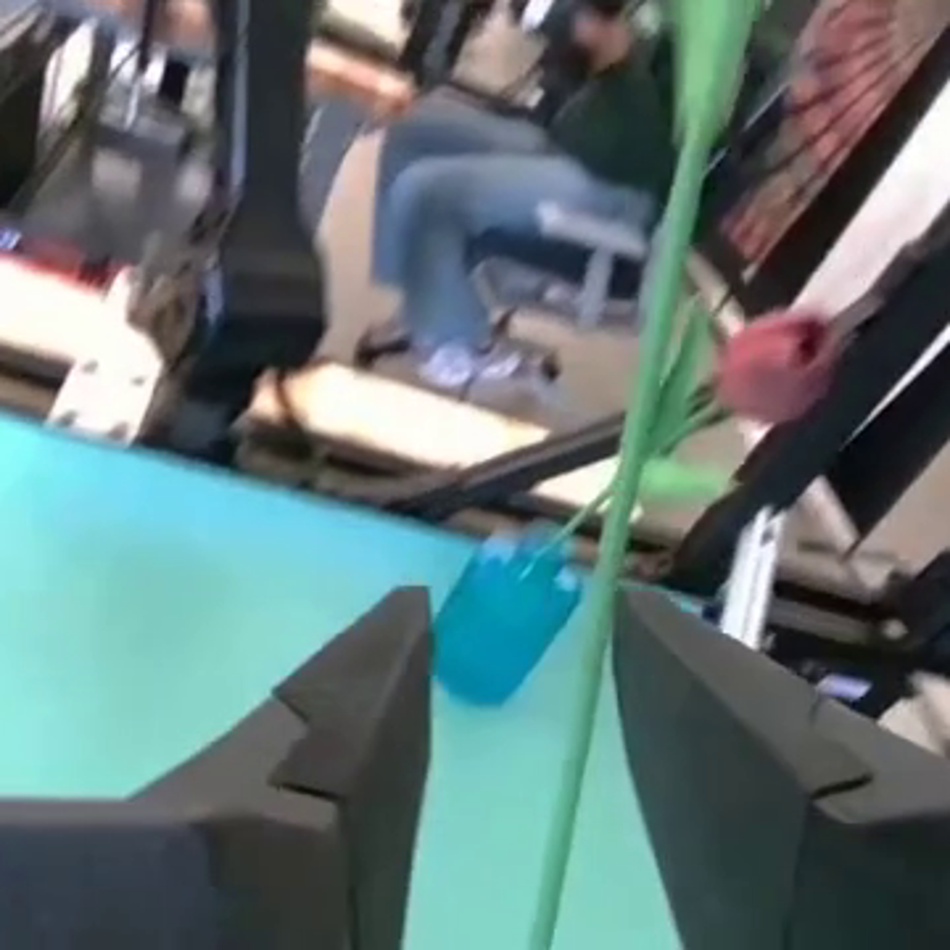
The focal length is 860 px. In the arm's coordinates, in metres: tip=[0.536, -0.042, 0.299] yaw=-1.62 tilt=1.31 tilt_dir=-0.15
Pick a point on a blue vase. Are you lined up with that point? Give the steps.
Blue vase: at (502, 618)
Where the gripper would land if it went straight down: below the picture
Gap right in the picture: about 0.105 m
Gap up in the picture: about 0.258 m
Picture right, in the arm's axes = (cos(yaw), sin(yaw)) = (cos(-1.62), sin(-1.62)) = (-0.049, -0.999)
Picture up, in the arm's axes = (-sin(yaw), cos(yaw)) = (0.999, -0.049)
Move = gap right * picture right + gap up * picture up = 0.105 * (-0.049, -0.999) + 0.258 * (0.999, -0.049) = (0.253, -0.118) m
Target = tip + move = (0.536, -0.042) + (0.253, -0.118) = (0.789, -0.160) m
Distance to move = sqrt(0.253^2 + (-0.118)^2) = 0.279 m
Lined up (within 0.02 m)? 0.279 >= 0.02, so no
